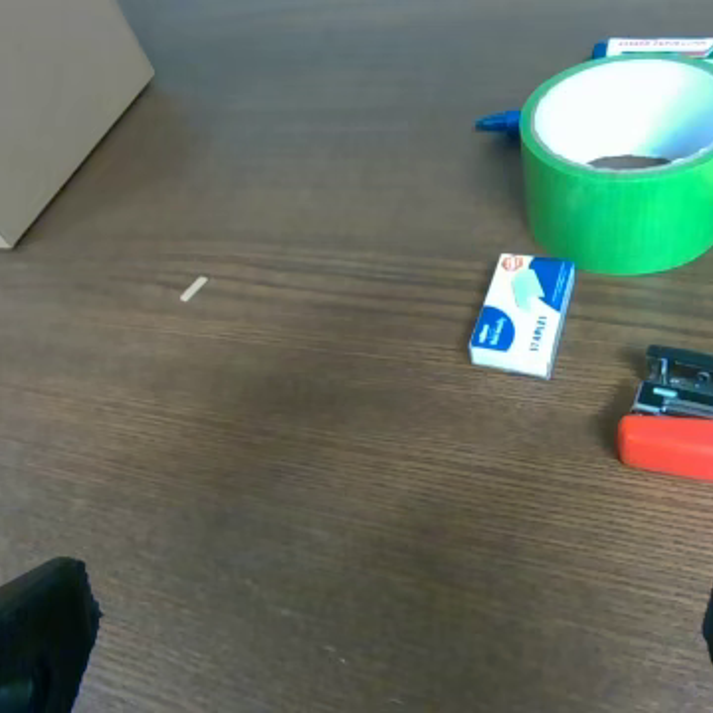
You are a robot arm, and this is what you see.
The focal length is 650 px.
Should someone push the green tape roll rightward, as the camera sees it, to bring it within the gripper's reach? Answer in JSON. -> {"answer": "no"}
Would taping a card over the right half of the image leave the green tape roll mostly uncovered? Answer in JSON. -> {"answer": "no"}
